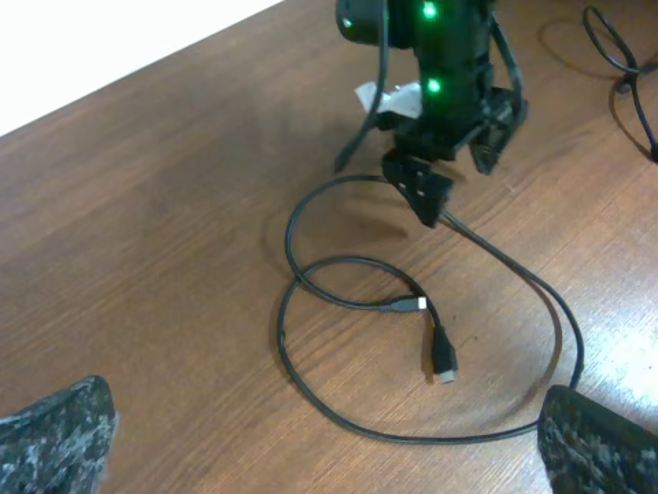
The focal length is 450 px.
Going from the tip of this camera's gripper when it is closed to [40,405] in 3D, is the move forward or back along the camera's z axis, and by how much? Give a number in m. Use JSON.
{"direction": "back", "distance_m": 0.018}

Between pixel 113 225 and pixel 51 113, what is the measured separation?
0.583ft

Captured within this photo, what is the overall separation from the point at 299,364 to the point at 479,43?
0.299 m

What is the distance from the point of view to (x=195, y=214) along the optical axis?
46.2 centimetres

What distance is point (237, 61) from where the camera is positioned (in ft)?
1.859

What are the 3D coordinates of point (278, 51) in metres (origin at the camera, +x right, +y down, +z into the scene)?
(-0.065, -0.254, 0.579)

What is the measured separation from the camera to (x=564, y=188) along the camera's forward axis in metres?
0.504

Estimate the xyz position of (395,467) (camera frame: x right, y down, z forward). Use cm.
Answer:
(5.5, 18.2, 36.5)

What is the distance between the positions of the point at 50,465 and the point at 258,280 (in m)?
0.359

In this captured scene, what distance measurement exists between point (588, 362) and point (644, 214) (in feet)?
0.659

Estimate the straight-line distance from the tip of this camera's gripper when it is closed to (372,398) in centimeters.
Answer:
31.2

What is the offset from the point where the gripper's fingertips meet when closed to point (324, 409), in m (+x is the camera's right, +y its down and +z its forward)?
(-0.005, 0.106, 0.286)

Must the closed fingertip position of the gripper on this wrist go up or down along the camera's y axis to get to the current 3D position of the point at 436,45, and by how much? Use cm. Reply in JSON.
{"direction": "up", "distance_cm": 18.4}

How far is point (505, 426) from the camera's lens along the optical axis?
0.384 metres

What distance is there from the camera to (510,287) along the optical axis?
44.4 centimetres

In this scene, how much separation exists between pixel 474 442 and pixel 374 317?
137mm

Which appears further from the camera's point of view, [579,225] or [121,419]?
[579,225]

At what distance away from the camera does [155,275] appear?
0.429 m

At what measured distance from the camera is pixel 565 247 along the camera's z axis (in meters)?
0.469

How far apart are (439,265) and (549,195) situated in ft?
0.538

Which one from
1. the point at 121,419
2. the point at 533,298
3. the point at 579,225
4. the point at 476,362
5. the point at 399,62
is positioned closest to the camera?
the point at 121,419

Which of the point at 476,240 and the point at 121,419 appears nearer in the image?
the point at 121,419

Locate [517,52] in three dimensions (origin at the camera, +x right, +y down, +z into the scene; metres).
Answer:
(0.260, -0.267, 0.606)

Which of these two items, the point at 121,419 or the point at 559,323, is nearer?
the point at 121,419

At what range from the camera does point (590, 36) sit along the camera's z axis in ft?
2.072

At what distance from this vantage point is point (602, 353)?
419 millimetres

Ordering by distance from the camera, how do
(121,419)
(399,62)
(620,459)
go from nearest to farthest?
(620,459) < (121,419) < (399,62)
